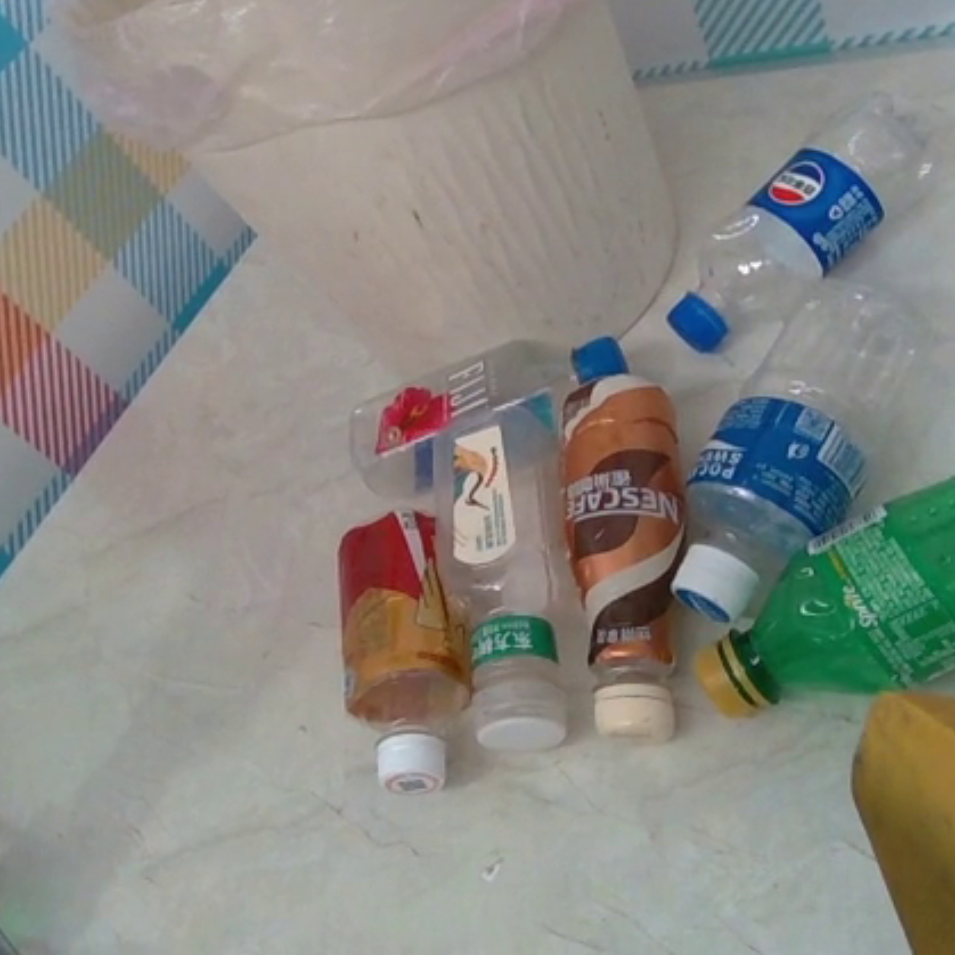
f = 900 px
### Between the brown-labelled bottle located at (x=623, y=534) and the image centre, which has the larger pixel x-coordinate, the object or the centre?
the object

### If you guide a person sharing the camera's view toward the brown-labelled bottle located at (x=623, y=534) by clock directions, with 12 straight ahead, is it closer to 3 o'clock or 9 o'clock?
3 o'clock

